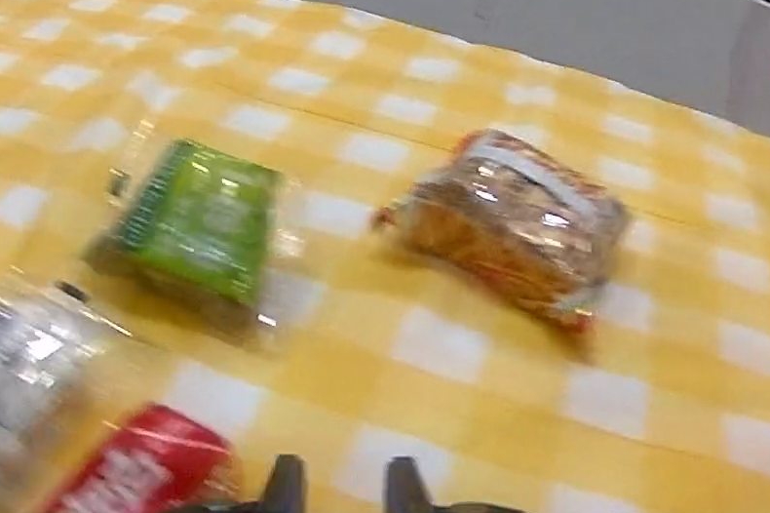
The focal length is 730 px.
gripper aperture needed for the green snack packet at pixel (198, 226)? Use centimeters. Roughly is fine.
About 5cm
